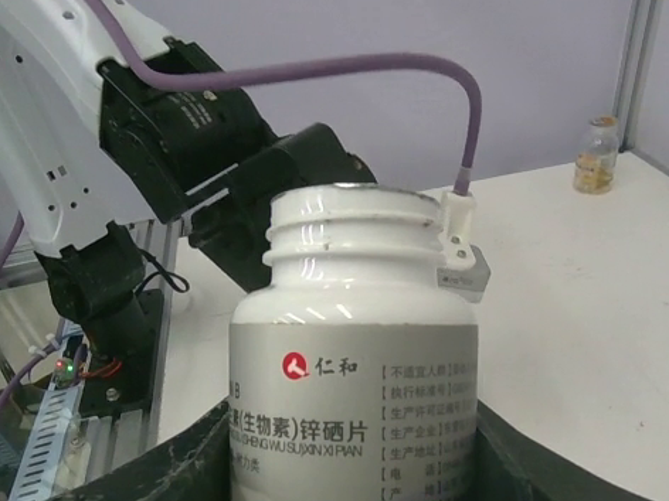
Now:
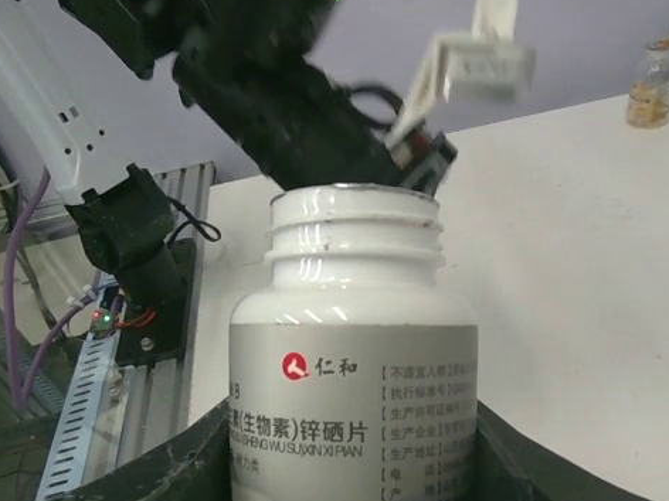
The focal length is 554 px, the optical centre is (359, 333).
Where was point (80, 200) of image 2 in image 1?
[56, 254]
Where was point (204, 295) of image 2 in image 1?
[172, 345]
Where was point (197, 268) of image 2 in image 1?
[165, 319]
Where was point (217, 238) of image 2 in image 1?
[185, 289]
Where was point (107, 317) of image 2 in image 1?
[70, 367]
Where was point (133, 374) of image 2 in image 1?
[97, 425]
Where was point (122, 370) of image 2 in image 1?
[85, 421]
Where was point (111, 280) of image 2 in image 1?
[75, 330]
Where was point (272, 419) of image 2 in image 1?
moved
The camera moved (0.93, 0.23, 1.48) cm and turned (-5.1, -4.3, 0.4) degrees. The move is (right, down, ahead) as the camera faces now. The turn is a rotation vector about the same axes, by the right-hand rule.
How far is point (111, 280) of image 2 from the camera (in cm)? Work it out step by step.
In image 1: (75, 330)
Lens distortion: small
Without the rotation = (75, 330) rotated by (5.1, 4.3, -0.4) degrees = (124, 283)
Parallax in x = 124 - 111 = 13 px
Pixels from centre = 124 - 359 = -235 px
Depth = (focal length * move right - pixels from centre * move ahead) / parallax = (554 * 0.93 - (-235) * 1.48) / 13 = (515.22 - (-347.8)) / 13 = 863.02 / 13 = 66.4 cm
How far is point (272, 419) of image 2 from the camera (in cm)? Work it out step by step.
In image 1: it moved, so can't triangulate
Depth ~ 9.5 cm
